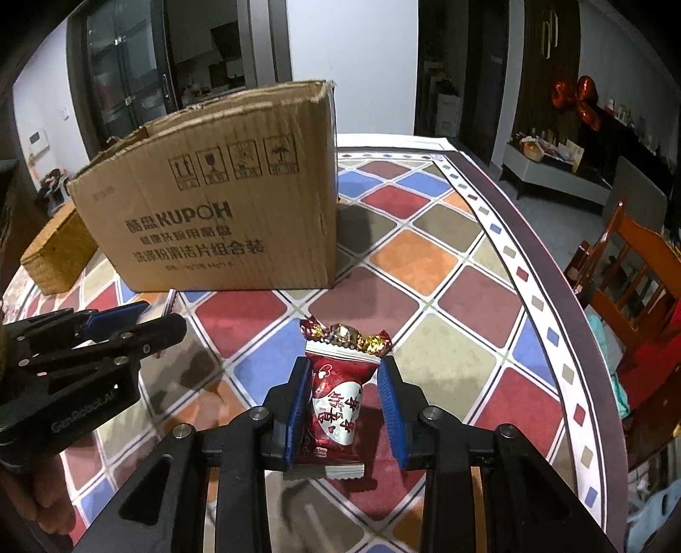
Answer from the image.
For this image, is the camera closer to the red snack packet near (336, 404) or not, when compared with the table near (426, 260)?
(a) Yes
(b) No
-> (a)
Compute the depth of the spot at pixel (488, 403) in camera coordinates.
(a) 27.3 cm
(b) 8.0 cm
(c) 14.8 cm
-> (c)
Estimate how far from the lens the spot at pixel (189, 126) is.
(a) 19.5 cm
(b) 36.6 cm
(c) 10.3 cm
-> (c)
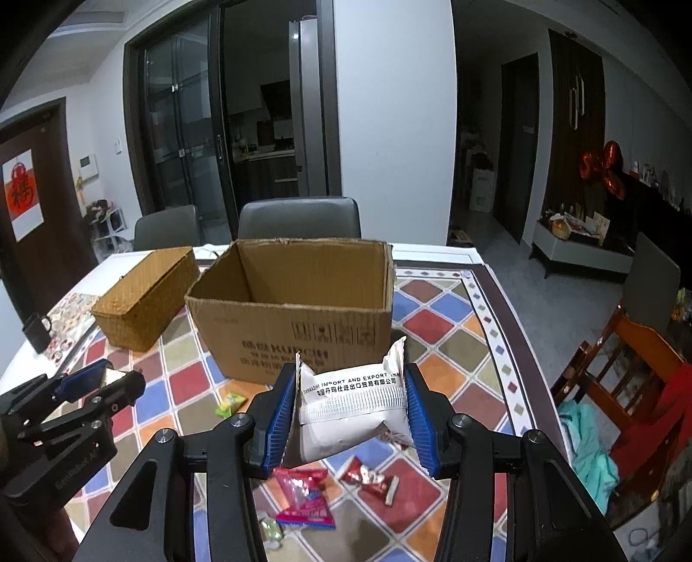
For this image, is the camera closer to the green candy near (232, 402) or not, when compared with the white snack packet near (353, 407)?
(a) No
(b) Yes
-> (a)
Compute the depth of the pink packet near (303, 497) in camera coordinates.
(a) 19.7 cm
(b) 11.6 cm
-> (a)
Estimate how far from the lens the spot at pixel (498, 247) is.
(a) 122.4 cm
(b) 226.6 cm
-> (b)
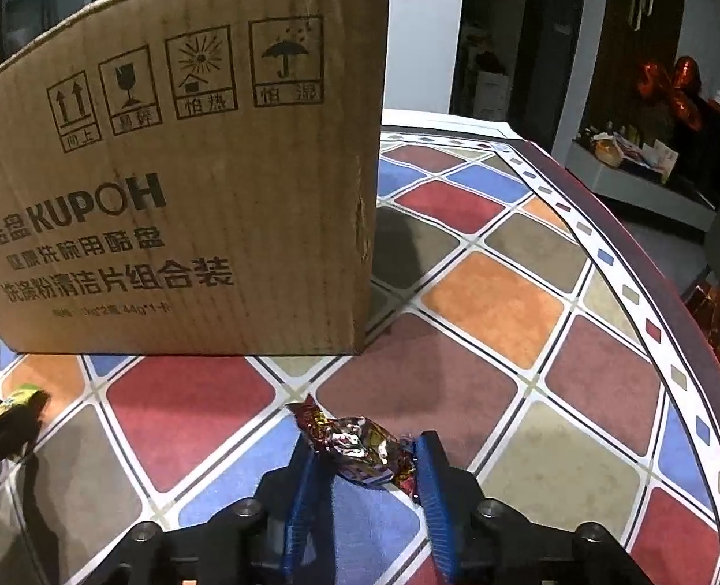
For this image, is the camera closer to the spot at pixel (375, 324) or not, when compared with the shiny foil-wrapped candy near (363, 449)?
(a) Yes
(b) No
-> (b)
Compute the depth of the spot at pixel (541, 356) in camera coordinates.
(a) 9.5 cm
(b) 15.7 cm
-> (b)
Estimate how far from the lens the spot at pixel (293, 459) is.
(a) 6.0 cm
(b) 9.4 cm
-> (b)
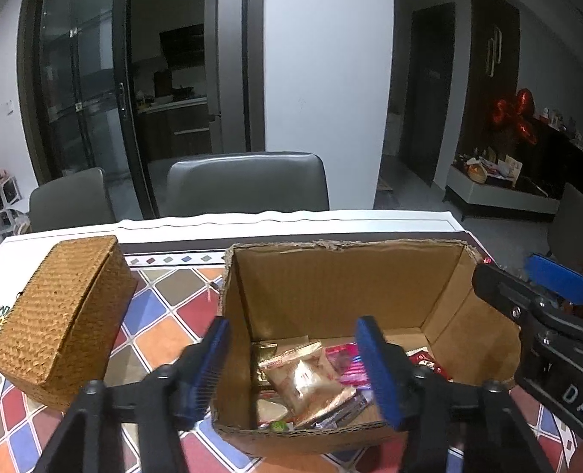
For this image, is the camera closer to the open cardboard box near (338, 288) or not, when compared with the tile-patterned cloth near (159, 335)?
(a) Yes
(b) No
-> (a)
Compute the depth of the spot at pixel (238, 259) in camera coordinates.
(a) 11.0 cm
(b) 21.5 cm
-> (b)
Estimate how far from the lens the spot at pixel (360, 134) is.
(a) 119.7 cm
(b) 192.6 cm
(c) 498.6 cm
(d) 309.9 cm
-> (a)
